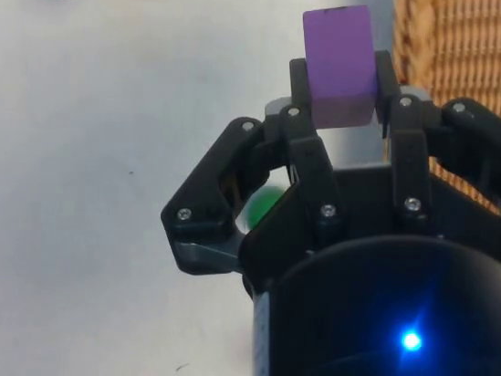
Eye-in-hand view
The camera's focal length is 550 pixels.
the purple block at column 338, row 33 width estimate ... 2.4 cm
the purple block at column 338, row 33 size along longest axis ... 4.5 cm
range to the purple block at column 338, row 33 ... 20.7 cm
